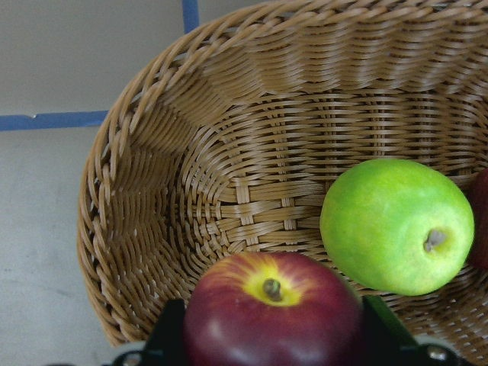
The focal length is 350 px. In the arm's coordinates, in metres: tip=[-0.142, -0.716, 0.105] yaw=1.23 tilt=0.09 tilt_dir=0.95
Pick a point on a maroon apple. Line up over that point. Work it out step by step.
Maroon apple: pixel (271, 319)
Where the gripper would land: (251, 247)
Offset right in the picture ≈ -0.006 m (measured in the arm's xy plane; from this camera angle, the point appears right of the landing spot)
Offset up in the picture ≈ 0.016 m (measured in the arm's xy plane; from this camera angle, the point appears below the landing spot)
Picture right, in the arm's axes = (cos(yaw), sin(yaw)) = (cos(1.23), sin(1.23)) = (0.334, 0.942)
Picture up, in the arm's axes = (-sin(yaw), cos(yaw)) = (-0.942, 0.334)
Move = offset right × picture right + offset up × picture up = -0.006 × (0.334, 0.942) + 0.016 × (-0.942, 0.334) = (-0.017, 0.000) m
Target = tip + move = (-0.142, -0.716) + (-0.017, 0.000) = (-0.159, -0.716) m
Distance to move = √((-0.017)² + 0.000²) = 0.017 m
Already lined up (within 0.02 m)? 0.017 < 0.02, so yes
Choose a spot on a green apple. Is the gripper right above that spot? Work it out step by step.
Green apple: pixel (396, 226)
Where the gripper would land: (251, 247)
Offset right in the picture ≈ 0.068 m
Offset up in the picture ≈ 0.032 m
Picture right, in the arm's axes = (cos(yaw), sin(yaw)) = (cos(1.23), sin(1.23)) = (0.334, 0.942)
Picture up, in the arm's axes = (-sin(yaw), cos(yaw)) = (-0.942, 0.334)
Move = offset right × picture right + offset up × picture up = 0.068 × (0.334, 0.942) + 0.032 × (-0.942, 0.334) = (-0.007, 0.075) m
Target = tip + move = (-0.142, -0.716) + (-0.007, 0.075) = (-0.149, -0.641) m
Distance to move = √((-0.007)² + 0.075²) = 0.075 m
Lined up (within 0.02 m)? 0.075 ≥ 0.02, so no
